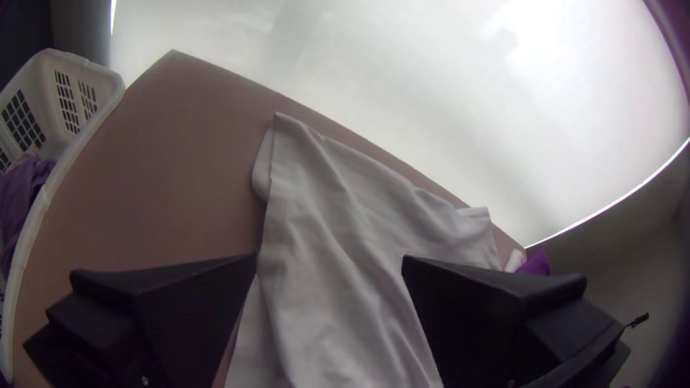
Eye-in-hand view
**Kindly provide the distance between the surface at <307, 79> and the spot at <346, 238>. Roughly is fine.**
37 cm

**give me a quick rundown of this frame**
A two-jaw black gripper is over a white cloth garment on a brownish table, with a white basket holding purple fabric on the left and a bright white panel behind.

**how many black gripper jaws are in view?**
two

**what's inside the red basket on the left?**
basket is white, not red; purple fabric in it

**How far away from the viewer does the surface at <395, 160> sit? Roughly is fine.**
50 cm

**Camera-to-spot at <346, 238> range? Roughly is fine.**
34 cm

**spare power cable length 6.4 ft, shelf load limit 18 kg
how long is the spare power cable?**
6.4 ft

